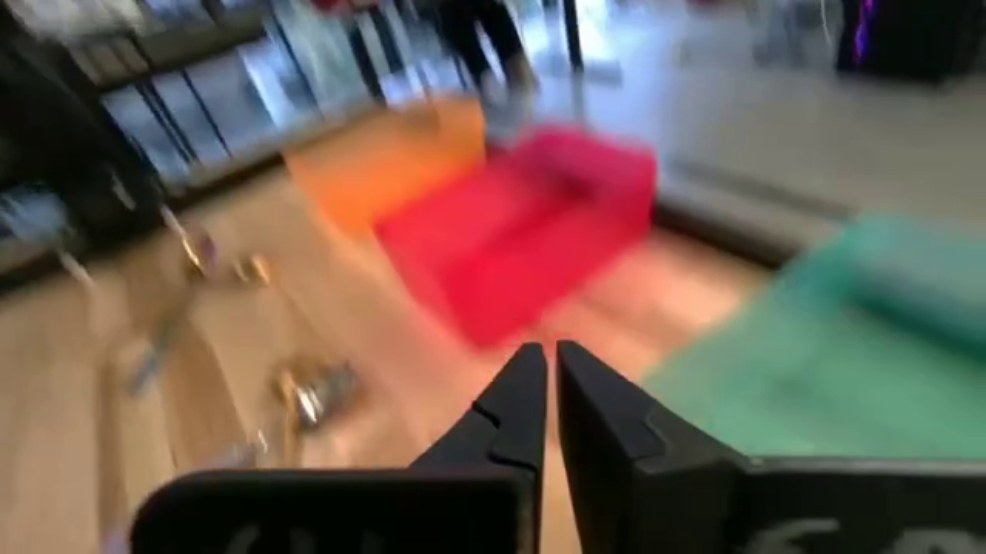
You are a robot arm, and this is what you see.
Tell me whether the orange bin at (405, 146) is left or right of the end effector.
Left.
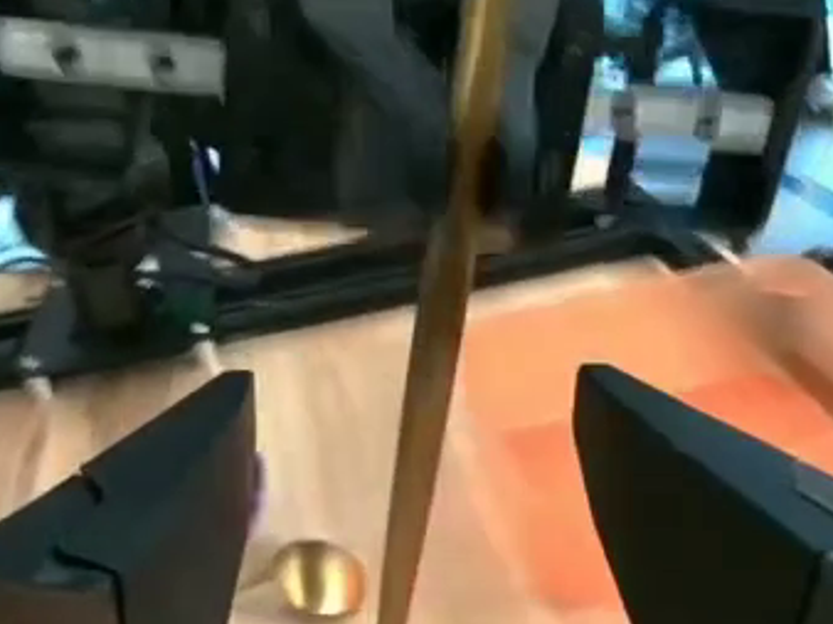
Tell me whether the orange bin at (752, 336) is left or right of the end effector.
Right.
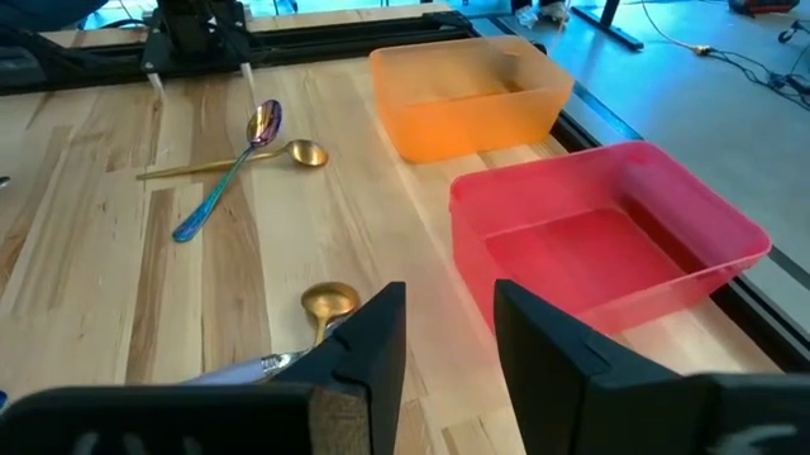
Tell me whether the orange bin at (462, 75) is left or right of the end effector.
Right.
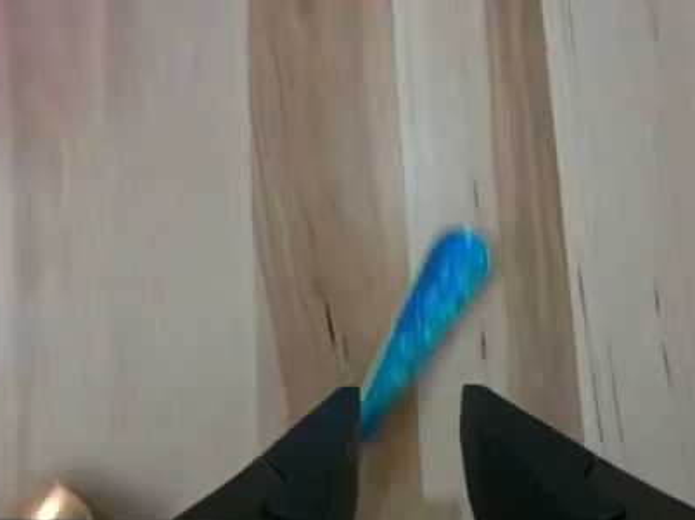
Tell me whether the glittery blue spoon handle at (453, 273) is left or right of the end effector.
Right.
